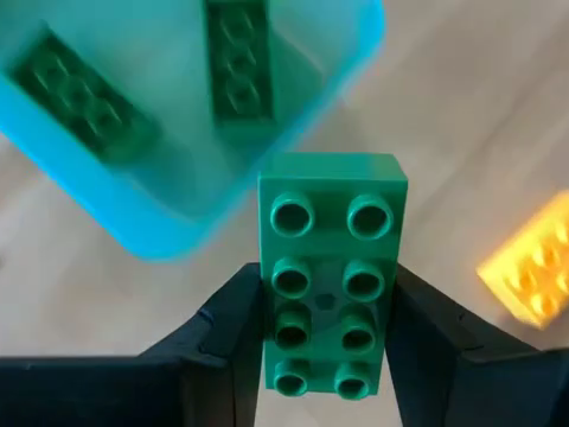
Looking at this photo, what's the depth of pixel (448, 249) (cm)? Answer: 20.2 centimeters
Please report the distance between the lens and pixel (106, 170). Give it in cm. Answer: 18.1 centimeters
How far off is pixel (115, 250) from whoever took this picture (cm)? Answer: 19.6 centimeters
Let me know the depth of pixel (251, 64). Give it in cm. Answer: 17.9 centimeters
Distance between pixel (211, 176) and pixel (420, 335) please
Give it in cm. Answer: 14.8 centimeters
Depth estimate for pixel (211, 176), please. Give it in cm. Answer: 19.9 centimeters
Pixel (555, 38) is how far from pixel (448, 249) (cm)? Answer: 13.1 centimeters
